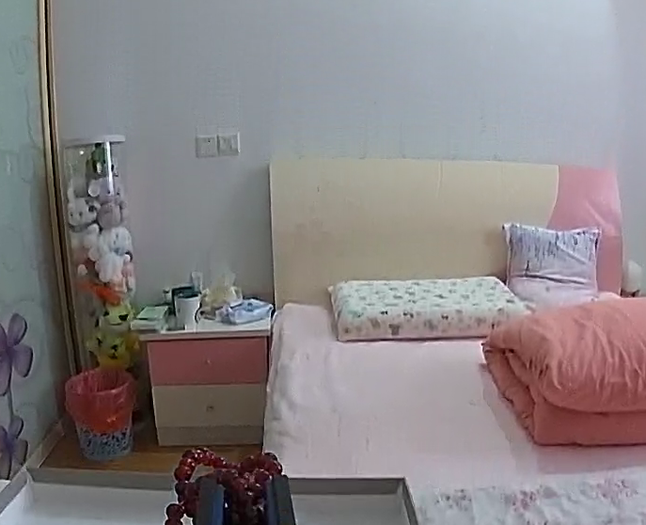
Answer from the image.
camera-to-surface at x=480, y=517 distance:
0.43 m
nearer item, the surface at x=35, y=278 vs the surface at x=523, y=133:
the surface at x=35, y=278
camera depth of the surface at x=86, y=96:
2.20 m
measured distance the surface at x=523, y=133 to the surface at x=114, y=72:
1.69 m
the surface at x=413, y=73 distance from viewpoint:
2.26 m
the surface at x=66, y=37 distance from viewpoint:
2.15 m
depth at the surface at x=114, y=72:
2.19 m
